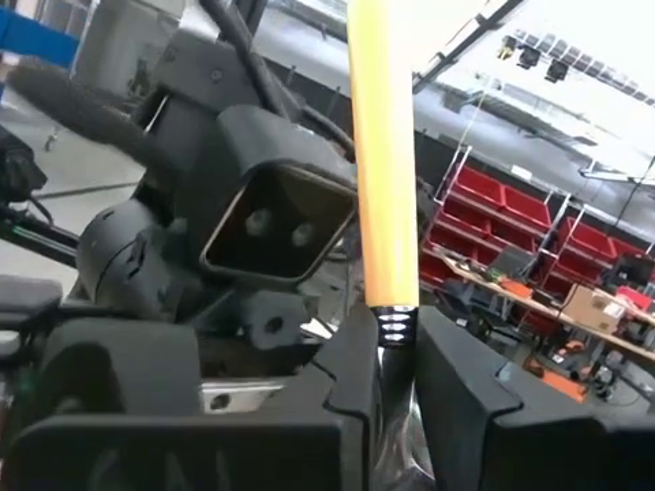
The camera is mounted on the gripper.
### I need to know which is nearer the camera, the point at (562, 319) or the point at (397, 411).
The point at (397, 411)

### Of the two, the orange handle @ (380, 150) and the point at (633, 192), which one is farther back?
The point at (633, 192)

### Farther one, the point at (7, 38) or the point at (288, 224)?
The point at (7, 38)

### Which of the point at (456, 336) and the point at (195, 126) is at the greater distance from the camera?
The point at (195, 126)

